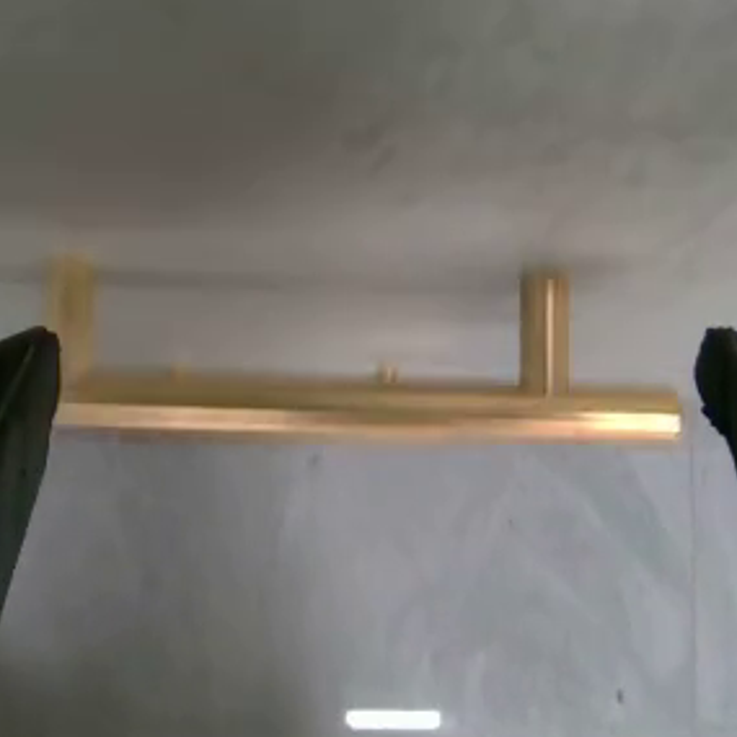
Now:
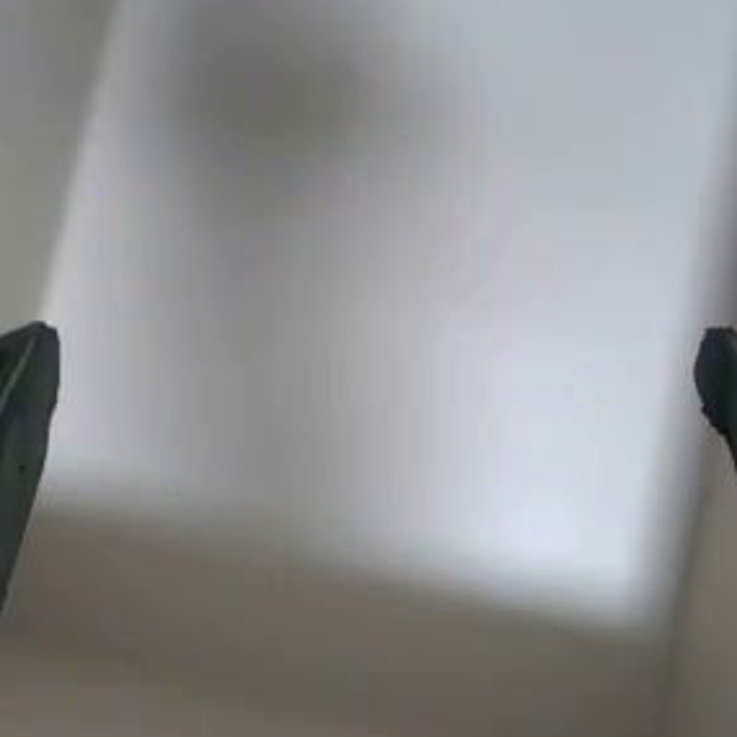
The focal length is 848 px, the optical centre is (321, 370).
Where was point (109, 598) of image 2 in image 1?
out of view
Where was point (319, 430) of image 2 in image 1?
out of view
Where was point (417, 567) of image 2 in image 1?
out of view
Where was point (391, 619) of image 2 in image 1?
out of view
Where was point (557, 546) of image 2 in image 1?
out of view
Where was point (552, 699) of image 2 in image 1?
out of view
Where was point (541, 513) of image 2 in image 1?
out of view
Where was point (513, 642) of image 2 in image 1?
out of view
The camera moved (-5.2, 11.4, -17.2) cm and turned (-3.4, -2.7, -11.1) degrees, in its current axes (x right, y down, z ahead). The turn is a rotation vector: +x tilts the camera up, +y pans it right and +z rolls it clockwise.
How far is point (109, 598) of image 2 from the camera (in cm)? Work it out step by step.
In image 1: out of view, so can't triangulate
Estimated depth ~ 38.1 cm
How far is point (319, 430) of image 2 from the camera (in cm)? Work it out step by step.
In image 1: out of view, so can't triangulate
Estimated depth ~ 39.1 cm
